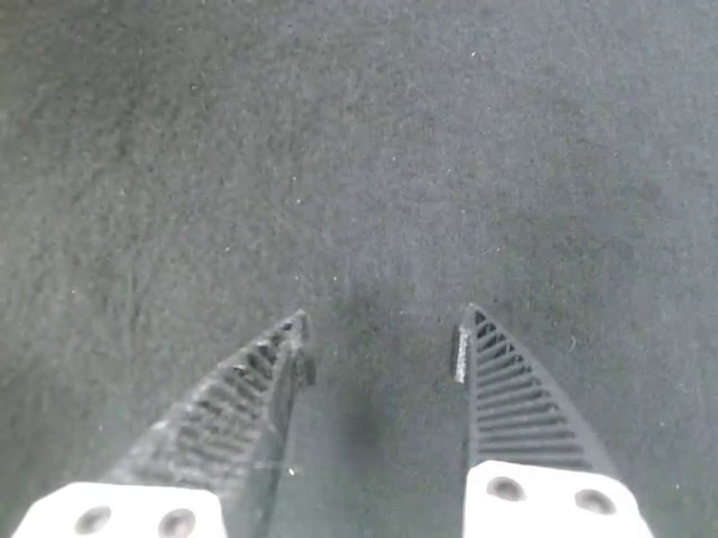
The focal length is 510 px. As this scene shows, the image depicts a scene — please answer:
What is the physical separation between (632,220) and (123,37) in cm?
18.1

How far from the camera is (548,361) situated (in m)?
0.164

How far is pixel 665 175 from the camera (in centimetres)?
18.5

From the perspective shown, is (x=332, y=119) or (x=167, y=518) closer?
(x=167, y=518)

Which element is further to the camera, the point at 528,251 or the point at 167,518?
the point at 528,251

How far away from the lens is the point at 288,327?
124 mm

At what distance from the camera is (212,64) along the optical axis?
16.6 centimetres

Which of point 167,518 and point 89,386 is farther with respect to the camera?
point 89,386

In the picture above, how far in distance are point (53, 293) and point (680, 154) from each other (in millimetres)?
216

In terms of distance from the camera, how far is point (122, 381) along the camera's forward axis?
0.143 metres

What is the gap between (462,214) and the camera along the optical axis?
170 millimetres

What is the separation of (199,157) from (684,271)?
16.9 cm

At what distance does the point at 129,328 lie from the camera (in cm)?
14.6

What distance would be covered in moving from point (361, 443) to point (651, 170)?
0.140 meters

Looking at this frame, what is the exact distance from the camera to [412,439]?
0.152m

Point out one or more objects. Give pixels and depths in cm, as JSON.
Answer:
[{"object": "black bench", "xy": [359, 135], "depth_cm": 17.0}]

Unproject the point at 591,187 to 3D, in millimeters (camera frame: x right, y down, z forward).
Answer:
(84, -26, 180)

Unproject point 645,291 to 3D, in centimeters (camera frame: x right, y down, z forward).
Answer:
(10.0, 1.0, 17.5)
